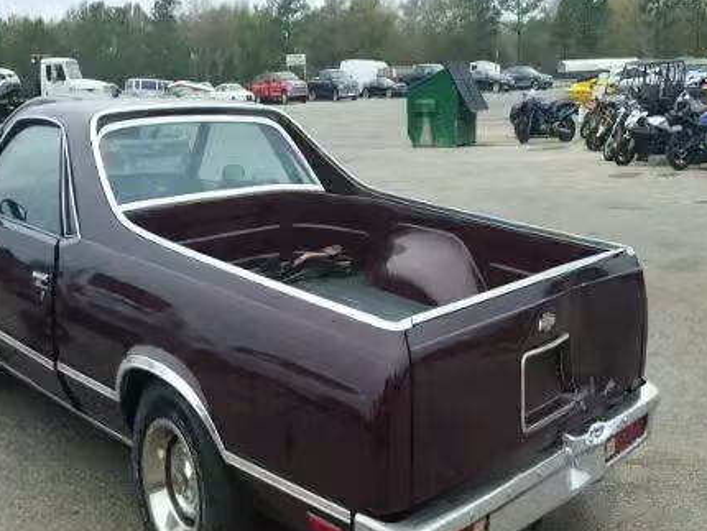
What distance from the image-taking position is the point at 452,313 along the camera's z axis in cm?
292

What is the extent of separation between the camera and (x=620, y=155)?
17.9 meters

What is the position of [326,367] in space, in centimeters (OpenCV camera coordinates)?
(-8, 29, 281)

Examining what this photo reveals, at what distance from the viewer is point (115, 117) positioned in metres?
4.47

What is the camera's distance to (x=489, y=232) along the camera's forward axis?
170 inches

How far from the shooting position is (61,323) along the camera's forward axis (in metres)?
3.97

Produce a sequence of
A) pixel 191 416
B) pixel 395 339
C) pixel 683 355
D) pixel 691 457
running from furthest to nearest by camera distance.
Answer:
pixel 683 355 → pixel 691 457 → pixel 191 416 → pixel 395 339

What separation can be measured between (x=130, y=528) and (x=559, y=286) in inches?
77.7

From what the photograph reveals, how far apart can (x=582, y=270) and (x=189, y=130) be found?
213cm

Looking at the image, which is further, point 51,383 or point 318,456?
point 51,383

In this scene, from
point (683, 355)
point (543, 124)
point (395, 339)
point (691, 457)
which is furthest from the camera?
point (543, 124)

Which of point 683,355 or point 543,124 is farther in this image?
point 543,124

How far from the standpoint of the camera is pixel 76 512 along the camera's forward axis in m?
4.08

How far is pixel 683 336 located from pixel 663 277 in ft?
6.17

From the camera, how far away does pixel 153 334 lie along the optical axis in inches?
134

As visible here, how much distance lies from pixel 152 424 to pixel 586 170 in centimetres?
1470

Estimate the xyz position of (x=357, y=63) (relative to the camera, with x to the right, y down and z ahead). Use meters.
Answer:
(0.26, -13.42, 65.73)

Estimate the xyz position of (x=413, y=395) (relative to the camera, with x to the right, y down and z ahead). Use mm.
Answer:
(166, 359, 2722)

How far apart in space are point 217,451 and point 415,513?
0.72 m

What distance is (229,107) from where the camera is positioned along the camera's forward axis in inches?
196

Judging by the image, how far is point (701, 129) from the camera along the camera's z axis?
16.9 m

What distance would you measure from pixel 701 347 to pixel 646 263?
106 inches

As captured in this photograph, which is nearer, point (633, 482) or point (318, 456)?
point (318, 456)
